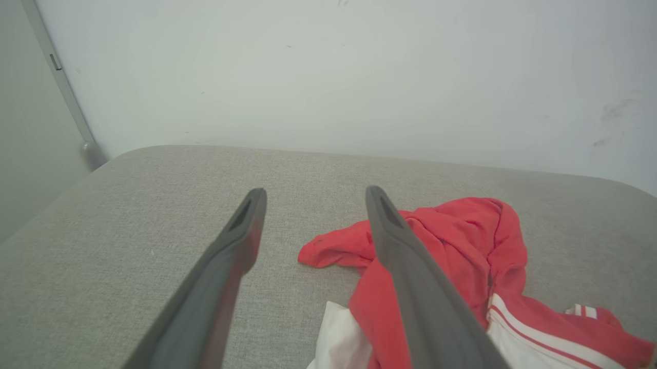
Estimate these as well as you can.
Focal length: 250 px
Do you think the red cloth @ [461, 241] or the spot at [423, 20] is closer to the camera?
the red cloth @ [461, 241]
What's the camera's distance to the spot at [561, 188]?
44.3 cm
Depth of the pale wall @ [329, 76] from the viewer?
56.9 cm
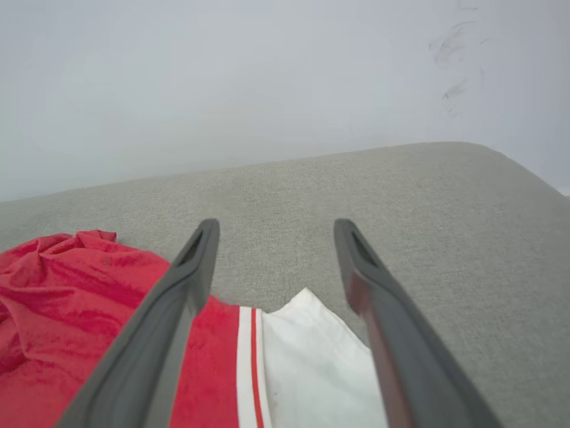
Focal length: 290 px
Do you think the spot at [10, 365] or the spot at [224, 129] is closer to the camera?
the spot at [10, 365]
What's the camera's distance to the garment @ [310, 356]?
20.4 cm
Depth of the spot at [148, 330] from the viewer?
6.5 cm
